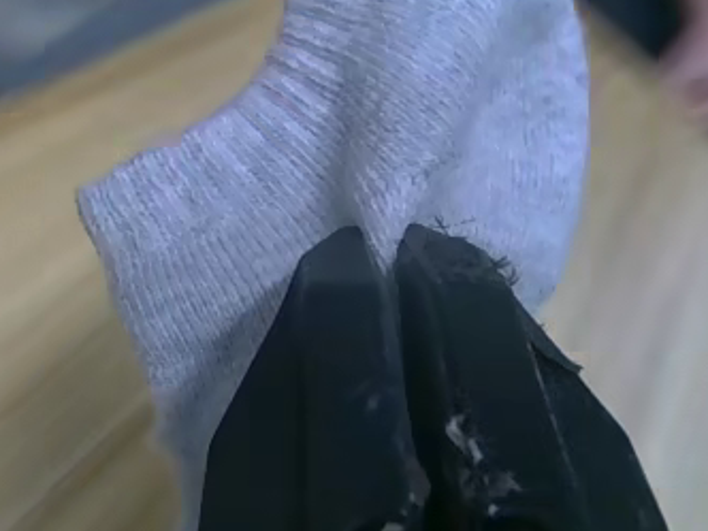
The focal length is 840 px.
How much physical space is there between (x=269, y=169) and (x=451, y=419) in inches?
1.85

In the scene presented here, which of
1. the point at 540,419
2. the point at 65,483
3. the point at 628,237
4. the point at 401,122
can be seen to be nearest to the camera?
the point at 540,419

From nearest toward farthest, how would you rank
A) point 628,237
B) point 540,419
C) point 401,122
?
1. point 540,419
2. point 401,122
3. point 628,237

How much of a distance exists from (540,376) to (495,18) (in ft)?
0.159

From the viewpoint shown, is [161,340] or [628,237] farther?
[628,237]

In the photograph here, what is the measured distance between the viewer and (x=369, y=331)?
0.073m

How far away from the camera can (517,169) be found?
0.111 metres

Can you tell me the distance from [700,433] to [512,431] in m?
0.281

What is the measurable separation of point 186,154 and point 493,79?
0.040 m

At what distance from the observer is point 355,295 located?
0.077m

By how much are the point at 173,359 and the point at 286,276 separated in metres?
0.018

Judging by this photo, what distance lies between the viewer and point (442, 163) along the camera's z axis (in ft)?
0.330

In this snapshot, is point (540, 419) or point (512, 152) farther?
point (512, 152)

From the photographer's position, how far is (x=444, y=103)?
0.098m

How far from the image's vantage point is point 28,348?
0.666 ft

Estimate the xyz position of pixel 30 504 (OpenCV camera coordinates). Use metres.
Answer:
(-0.072, 0.052, 0.186)

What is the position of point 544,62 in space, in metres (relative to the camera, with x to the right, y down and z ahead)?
(0.025, -0.027, 0.110)

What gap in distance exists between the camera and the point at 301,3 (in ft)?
0.334

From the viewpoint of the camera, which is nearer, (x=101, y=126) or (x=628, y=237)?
(x=101, y=126)

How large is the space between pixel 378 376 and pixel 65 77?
218mm

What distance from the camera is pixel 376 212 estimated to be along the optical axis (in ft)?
0.306

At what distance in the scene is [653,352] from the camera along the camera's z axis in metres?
0.329

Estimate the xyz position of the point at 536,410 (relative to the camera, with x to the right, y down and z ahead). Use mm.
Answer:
(14, 11, 67)
